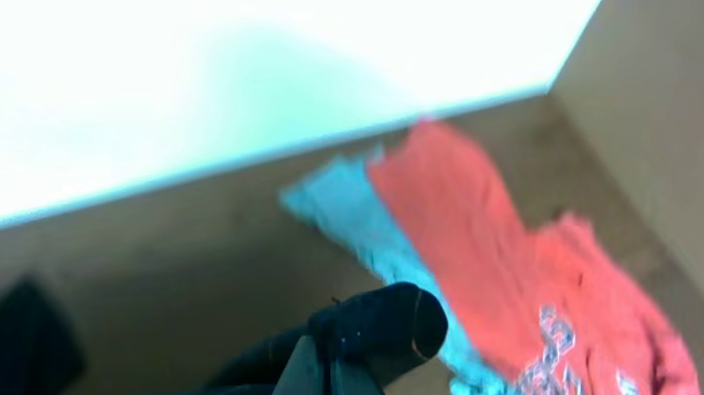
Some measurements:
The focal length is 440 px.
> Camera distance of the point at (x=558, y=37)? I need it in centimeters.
approximately 66.4 centimeters
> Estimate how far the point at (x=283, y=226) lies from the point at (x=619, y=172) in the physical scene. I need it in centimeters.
approximately 49.7 centimeters
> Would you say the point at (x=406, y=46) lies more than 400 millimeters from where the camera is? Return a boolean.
true
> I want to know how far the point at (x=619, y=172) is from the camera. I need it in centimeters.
approximately 66.8 centimeters
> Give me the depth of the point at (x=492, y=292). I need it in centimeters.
approximately 55.9 centimeters
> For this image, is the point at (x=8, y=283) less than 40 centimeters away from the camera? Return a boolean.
false
